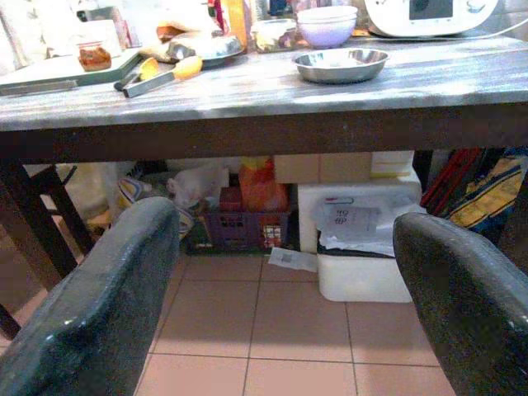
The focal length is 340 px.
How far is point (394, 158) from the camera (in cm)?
105.9
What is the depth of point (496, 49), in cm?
64.1
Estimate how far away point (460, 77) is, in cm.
49.7
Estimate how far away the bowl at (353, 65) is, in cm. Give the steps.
True span ≈ 13.0 cm
Edge pixels: (297, 65), (384, 65)
Span in the image = 384 - 297 = 87 px
Depth = focal length · true span / span in the image = 340 · 13.0 / 87 = 50.8 cm
